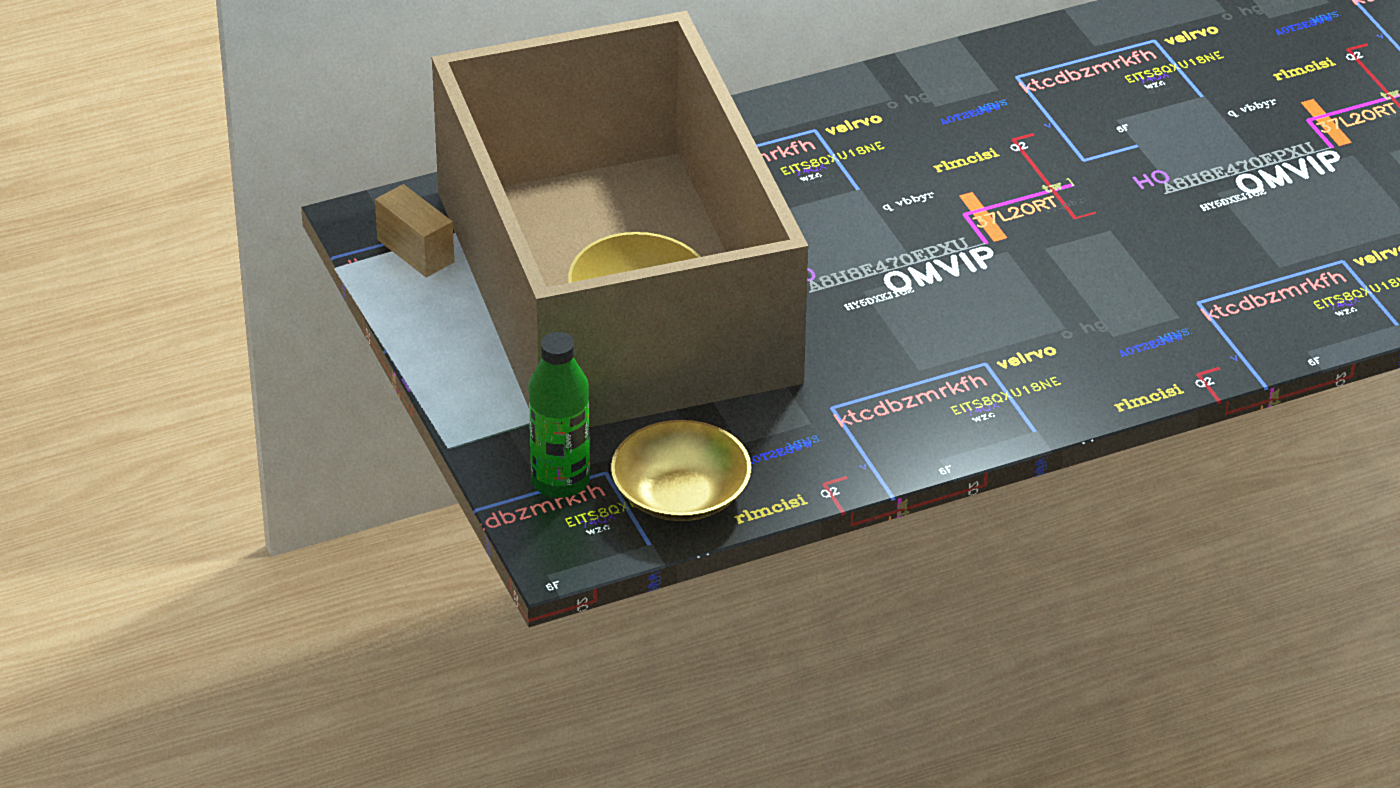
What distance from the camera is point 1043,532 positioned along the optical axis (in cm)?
463.6

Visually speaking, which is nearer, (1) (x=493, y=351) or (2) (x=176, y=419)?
(1) (x=493, y=351)

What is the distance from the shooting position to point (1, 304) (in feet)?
16.158

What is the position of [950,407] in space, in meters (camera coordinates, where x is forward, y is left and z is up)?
(3.812, -0.236, -0.013)

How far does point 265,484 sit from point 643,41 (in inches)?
32.42

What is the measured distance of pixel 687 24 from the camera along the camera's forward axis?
13.044ft

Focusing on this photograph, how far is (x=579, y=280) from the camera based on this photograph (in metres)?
3.853

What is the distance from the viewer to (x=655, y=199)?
4037 mm

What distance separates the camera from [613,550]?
3.664 metres

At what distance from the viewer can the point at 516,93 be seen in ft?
13.053

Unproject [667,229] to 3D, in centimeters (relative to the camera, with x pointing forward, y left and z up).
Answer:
(400.2, 3.2, 16.3)

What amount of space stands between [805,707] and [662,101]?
75.9cm

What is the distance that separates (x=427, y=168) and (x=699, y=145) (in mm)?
443

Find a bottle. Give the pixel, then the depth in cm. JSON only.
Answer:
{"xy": [559, 420], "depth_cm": 365.2}

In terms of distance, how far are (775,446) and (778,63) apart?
2.579 ft

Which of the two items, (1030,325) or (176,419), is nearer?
(1030,325)

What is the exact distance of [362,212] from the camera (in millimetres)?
4023

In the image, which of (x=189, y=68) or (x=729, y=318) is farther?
(x=189, y=68)
